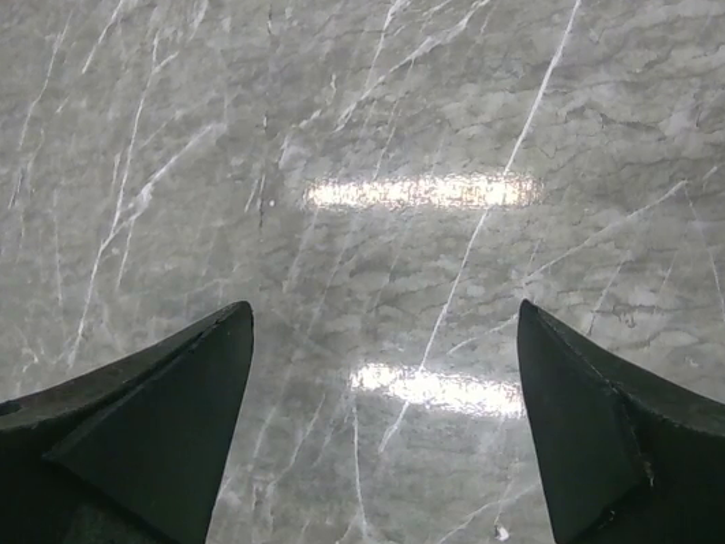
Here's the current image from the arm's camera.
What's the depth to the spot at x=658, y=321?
25 centimeters.
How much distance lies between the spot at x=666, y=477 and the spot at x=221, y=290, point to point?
35 centimeters.
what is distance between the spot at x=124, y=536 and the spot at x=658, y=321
25 centimeters.
